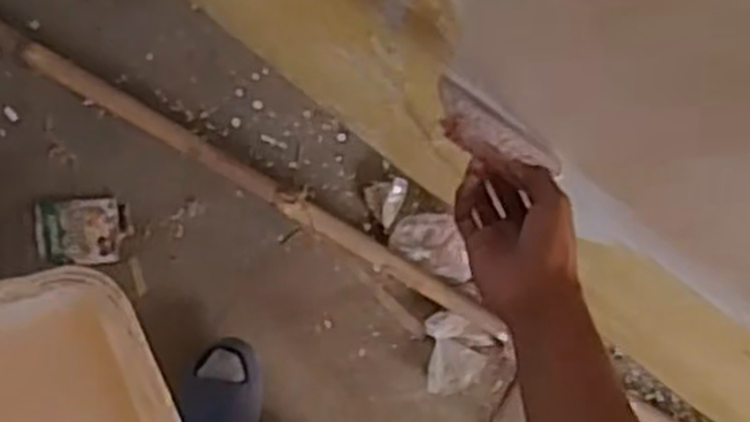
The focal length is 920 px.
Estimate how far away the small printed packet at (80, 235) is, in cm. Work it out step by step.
Edges: (35, 231), (127, 231)
True span ≈ 13.7 cm
Apparent span = 127 - 35 = 92 px
Depth = focal length × true span / apparent span = 920 × 13.7 / 92 = 137.0 cm
